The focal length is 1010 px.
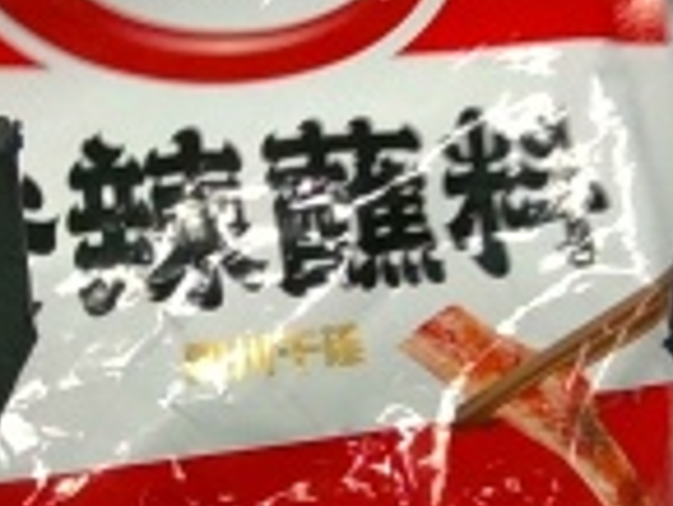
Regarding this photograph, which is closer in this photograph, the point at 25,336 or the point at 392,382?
the point at 25,336

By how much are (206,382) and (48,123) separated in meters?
0.04

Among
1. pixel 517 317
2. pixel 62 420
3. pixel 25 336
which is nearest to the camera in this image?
pixel 25 336

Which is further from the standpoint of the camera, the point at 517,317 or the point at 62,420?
the point at 517,317

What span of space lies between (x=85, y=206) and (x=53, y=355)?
22 mm

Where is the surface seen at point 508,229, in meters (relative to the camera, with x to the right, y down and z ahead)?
(0.027, -0.004, 0.160)

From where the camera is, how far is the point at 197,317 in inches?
5.71

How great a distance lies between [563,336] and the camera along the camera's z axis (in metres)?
0.16

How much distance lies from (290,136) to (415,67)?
0.02m

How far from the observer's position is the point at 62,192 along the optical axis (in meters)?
0.14

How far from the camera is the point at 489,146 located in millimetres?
162

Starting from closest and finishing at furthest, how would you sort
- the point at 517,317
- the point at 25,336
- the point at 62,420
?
1. the point at 25,336
2. the point at 62,420
3. the point at 517,317

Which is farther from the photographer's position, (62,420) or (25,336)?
(62,420)

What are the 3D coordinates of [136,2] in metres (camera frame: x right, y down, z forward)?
(-0.031, -0.038, 0.152)

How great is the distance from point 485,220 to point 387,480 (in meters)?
0.04

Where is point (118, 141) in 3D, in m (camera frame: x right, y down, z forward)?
(-0.032, -0.016, 0.147)

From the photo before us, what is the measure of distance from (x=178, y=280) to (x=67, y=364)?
0.02m

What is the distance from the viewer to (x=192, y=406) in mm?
142

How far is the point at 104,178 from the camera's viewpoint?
0.478 feet

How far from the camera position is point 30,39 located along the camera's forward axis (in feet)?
0.48

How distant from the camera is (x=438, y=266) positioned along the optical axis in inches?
6.15

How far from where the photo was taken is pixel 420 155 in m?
0.16
